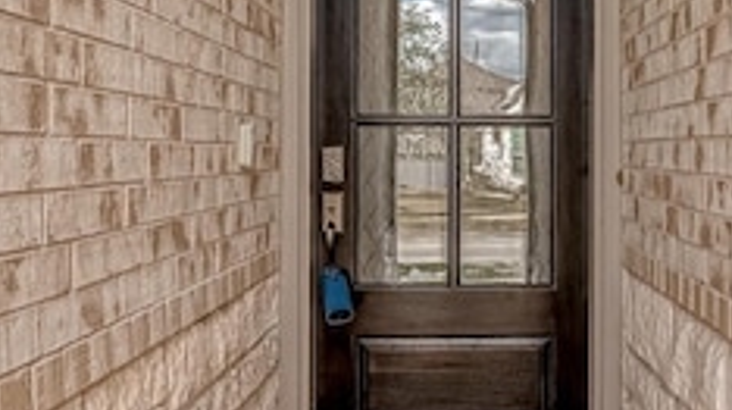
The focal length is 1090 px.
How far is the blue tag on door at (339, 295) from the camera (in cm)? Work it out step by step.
Opposite edges: (333, 262), (340, 328)
Physical span ≈ 19.7 cm
Span in pixels = √((340 − 333)² + (328 − 262)²) = 66 px
Distance from the camera = focal length × physical span ÷ span in pixels = 1090 × 19.7 ÷ 66 = 325.3 cm
